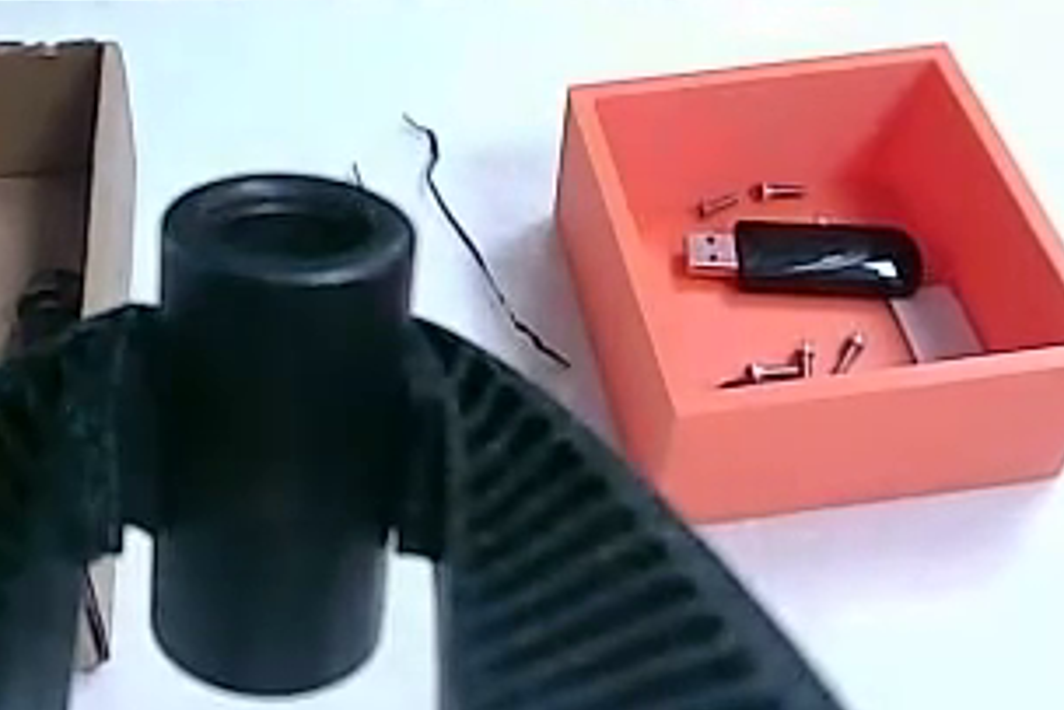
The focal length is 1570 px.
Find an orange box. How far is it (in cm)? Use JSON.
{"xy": [887, 134], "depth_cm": 41.7}
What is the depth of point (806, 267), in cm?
40.1
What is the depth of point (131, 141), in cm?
42.7
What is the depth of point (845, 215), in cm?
42.7
